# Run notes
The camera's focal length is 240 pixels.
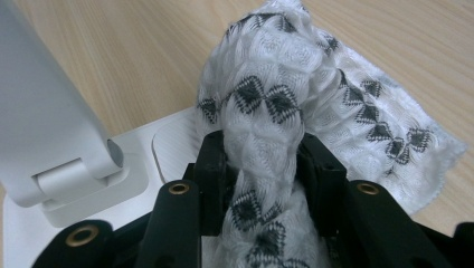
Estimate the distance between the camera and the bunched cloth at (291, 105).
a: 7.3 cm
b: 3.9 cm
a
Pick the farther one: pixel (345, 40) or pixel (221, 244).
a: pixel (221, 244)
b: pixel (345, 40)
b
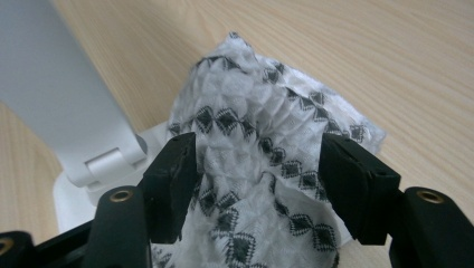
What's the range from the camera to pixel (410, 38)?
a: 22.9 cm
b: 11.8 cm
a
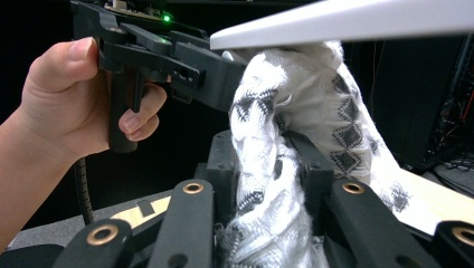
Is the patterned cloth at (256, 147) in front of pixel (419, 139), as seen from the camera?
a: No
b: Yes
b
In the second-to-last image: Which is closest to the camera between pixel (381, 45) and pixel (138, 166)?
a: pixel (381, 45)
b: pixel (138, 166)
b
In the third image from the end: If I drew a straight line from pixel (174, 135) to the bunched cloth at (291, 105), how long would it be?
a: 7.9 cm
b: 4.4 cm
a
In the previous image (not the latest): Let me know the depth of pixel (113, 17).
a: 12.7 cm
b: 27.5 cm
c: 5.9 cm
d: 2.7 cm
b
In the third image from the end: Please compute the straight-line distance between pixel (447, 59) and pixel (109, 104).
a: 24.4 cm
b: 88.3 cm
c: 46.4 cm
a
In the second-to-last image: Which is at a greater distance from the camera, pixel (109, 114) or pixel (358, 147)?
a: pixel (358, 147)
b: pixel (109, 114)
b
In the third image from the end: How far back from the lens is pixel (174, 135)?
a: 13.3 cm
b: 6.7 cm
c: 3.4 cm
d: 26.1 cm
a
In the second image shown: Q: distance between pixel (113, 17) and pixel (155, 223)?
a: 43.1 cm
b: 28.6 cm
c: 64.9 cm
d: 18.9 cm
b
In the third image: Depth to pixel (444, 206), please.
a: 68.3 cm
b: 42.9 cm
b
